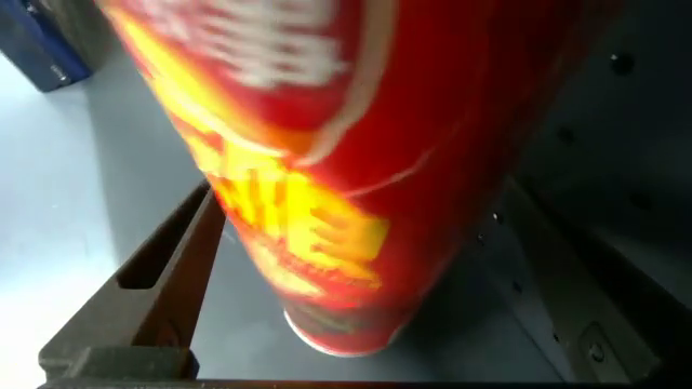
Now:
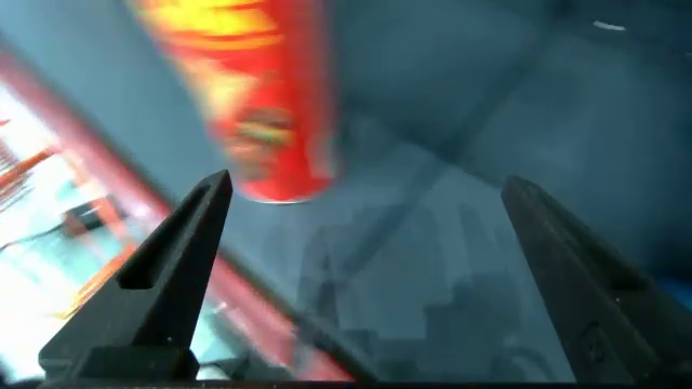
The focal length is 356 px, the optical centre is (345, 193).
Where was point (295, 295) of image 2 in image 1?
out of view
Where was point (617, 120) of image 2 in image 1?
out of view
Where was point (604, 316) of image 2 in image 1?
on the gripper
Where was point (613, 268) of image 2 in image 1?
on the gripper
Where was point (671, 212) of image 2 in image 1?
out of view
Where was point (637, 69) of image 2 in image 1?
out of view
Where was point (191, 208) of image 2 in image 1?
on the gripper
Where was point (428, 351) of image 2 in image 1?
out of view
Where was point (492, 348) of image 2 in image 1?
out of view
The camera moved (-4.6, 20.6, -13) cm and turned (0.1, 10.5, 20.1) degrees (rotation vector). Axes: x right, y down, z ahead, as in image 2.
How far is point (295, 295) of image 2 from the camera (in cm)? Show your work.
In image 1: out of view, so can't triangulate
Depth ≈ 17.4 cm
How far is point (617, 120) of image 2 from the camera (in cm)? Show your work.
In image 1: out of view, so can't triangulate
Depth ≈ 22.5 cm
